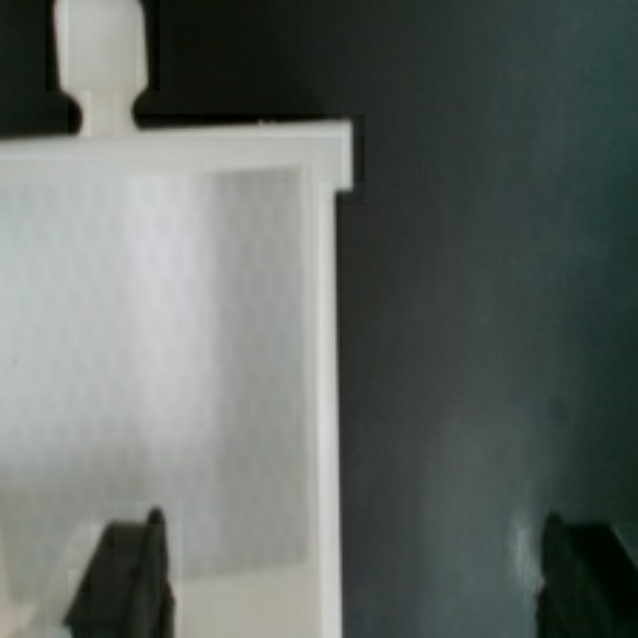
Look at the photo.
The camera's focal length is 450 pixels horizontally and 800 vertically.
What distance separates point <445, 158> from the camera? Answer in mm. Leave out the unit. 139
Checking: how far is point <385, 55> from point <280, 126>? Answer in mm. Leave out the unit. 33
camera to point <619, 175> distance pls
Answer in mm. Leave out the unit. 145
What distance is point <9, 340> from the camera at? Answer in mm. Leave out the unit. 133
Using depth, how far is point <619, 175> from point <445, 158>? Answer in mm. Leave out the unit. 58
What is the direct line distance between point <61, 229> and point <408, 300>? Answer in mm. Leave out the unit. 104
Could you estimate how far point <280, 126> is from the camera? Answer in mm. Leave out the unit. 134
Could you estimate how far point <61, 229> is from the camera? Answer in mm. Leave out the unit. 130
